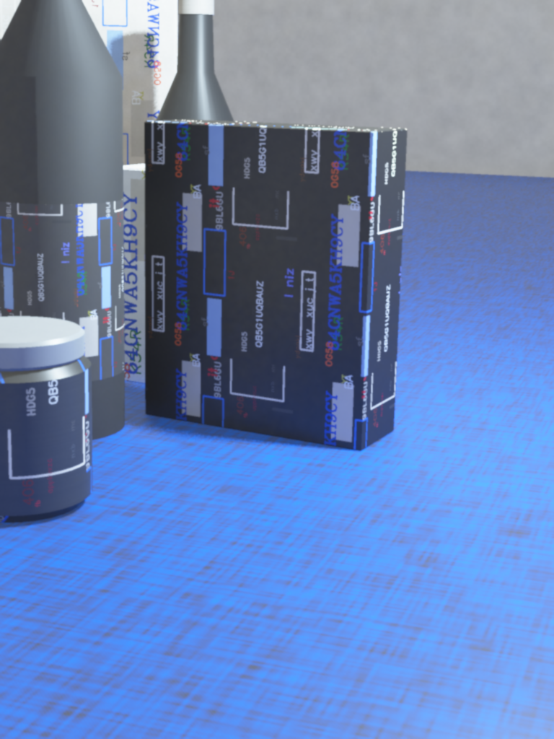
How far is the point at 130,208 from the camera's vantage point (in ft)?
3.10

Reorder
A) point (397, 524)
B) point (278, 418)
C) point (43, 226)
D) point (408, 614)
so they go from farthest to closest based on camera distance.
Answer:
point (278, 418)
point (43, 226)
point (397, 524)
point (408, 614)

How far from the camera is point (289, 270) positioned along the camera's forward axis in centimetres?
80.6

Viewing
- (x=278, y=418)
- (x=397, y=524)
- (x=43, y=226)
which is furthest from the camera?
(x=278, y=418)

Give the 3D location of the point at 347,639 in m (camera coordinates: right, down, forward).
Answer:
(0.030, 0.117, 0.539)

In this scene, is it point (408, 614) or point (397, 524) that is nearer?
point (408, 614)

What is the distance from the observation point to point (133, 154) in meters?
1.15

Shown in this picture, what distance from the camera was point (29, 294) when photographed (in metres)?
0.79

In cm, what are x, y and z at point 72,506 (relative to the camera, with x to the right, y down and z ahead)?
(-11.2, 7.5, 68.0)

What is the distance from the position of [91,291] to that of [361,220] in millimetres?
178

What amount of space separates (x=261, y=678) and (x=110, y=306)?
36.6cm

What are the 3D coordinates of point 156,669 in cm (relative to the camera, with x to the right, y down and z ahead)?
(-4.9, 12.2, 50.7)

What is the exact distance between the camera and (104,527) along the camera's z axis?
26.10 inches

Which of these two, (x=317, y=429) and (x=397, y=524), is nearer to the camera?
(x=397, y=524)

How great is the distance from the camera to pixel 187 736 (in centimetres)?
45.7

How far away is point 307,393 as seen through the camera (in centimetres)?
81.8

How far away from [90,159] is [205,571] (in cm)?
29.7

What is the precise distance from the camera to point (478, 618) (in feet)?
1.84

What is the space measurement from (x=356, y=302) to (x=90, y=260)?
6.74 inches

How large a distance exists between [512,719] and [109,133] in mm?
464

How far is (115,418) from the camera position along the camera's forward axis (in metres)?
0.83

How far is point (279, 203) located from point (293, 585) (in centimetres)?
29.5
